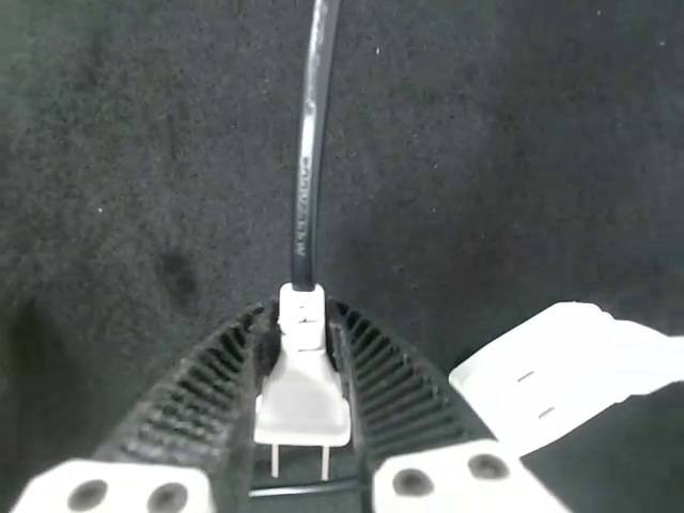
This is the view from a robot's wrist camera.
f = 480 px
I want to know how far the plug seen at <301, 401> is from the black worktop seen at <129, 160>. I need it in mm.
Answer:
100 mm.
Checking: how far is the spot at pixel <592, 145> from the white socket seen at <566, 374>, in mm?
Answer:
74 mm.
Which is closer to where the photo was taken from, the white socket seen at <566, 374> or the spot at pixel <471, 449>?
Answer:
The spot at pixel <471, 449>.
How far off is the spot at pixel <191, 111> from whoever took this picture, in mm?
Answer:
162 mm.
In terms of distance to the camera, which is greater: the black worktop seen at <129, 160> or the plug seen at <301, 401>?
Answer:
The black worktop.
Is the spot at pixel <545, 455> more than 88 mm from where the picture was taken? Answer yes or no.
Answer:
Yes.
